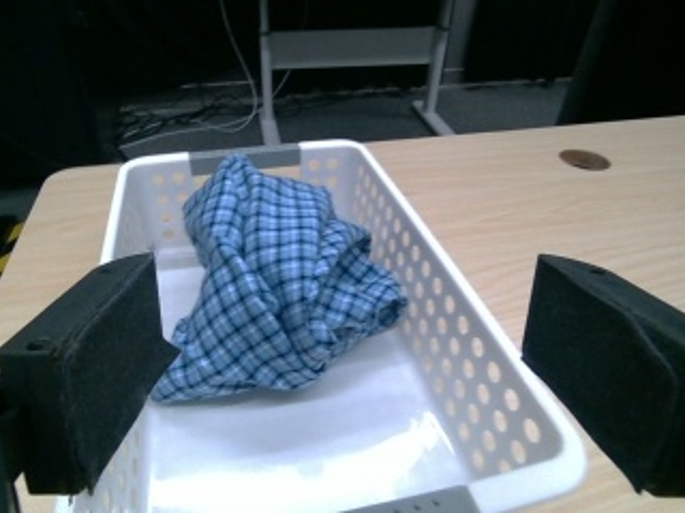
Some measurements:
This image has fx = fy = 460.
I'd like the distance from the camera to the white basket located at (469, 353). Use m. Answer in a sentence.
The white basket located at (469, 353) sits about 0.2 m away.
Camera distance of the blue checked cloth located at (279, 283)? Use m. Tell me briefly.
Roughly 0.2 m.
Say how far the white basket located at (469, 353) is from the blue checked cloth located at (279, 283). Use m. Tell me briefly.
Approximately 0.1 m.
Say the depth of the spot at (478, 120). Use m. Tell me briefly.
Maybe 2.2 m.
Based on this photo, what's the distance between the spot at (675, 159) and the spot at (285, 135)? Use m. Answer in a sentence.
They're about 1.6 m apart.
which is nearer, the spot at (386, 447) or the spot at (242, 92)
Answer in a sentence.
The spot at (386, 447) is nearer.
